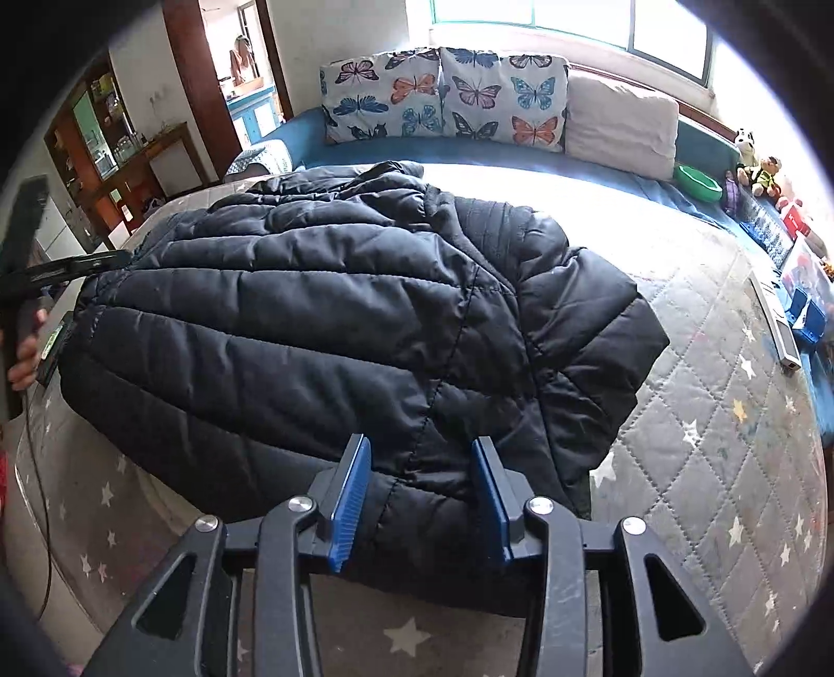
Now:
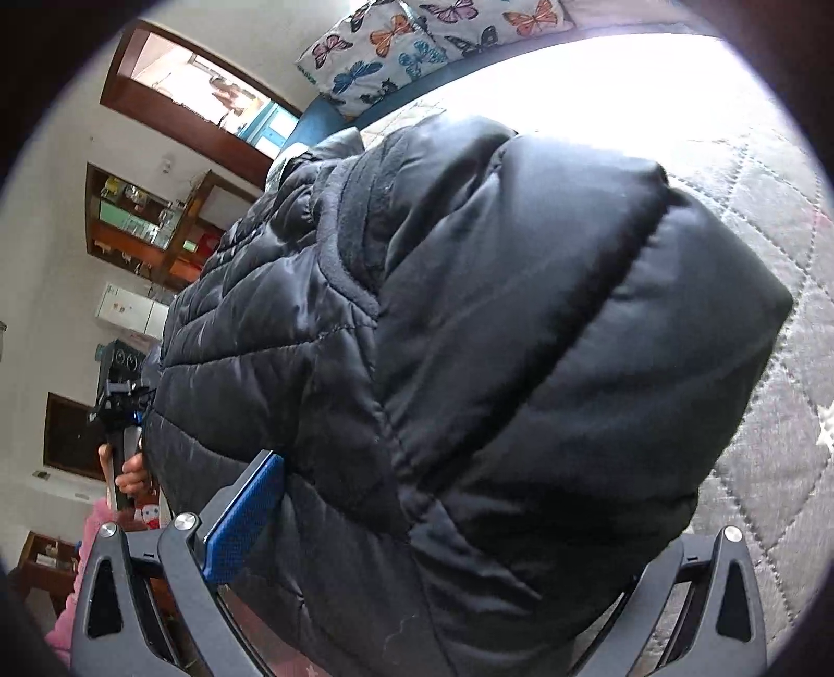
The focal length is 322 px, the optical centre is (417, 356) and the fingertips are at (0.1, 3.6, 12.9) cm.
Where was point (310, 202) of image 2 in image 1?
[425, 204]
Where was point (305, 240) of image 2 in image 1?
[420, 226]
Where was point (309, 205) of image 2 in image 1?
[425, 206]
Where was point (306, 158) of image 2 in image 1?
[398, 170]
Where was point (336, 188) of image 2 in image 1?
[454, 208]
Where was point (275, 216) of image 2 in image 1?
[374, 195]
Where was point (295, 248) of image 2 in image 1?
[406, 227]
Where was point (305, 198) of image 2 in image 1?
[419, 199]
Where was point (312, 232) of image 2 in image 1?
[427, 225]
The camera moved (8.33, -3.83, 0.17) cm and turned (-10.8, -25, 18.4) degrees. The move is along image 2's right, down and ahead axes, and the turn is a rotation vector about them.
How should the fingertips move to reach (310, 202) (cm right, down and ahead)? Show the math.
Same point in image 1: (425, 204)
Lens distortion: large, but it has little effect on this depth
Without the rotation = (425, 204) rotated by (10.8, 25, -18.4) degrees = (511, 86)
Shift in x = 511 − 310 = 201 px
Pixels from centre = 511 − 417 = 94 px
Depth = (focal length × move right − pixels from centre × move ahead) / shift = (322 × 8.33 − 94 × 0.17) / 201 = (2682.26 − 15.98) / 201 = 2666.28 / 201 = 13.3 cm
Right of the camera ≈ -5.0 cm
Down from the camera ≈ -7.3 cm
From the fingertips = (right, down, depth) − fingertips = (-5.0, -7.3, 13.3) − (0.1, 3.6, 12.9) = (-5.1, -10.9, 0.4) cm
Would the fingertips close on that exact spot? no
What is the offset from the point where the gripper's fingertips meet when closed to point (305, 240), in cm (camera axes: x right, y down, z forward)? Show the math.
Same point in image 1: (420, 226)
Lens distortion: small
Without the rotation = (420, 226) rotated by (10.8, 25, -18.4) degrees = (514, 117)
Shift in x = 514 − 305 = 209 px
Pixels from centre = 514 − 417 = 97 px
Depth = (focal length × move right − pixels from centre × move ahead) / shift = (322 × 8.33 − 97 × 0.17) / 209 = (2682.26 − 16.49) / 209 = 2665.77 / 209 = 12.8 cm
Right of the camera ≈ -4.9 cm
Down from the camera ≈ -5.0 cm
From the fingertips = (right, down, depth) − fingertips = (-4.9, -5.0, 12.8) − (0.1, 3.6, 12.9) = (-5.0, -8.6, -0.1) cm
Would the fingertips close on that exact spot? no
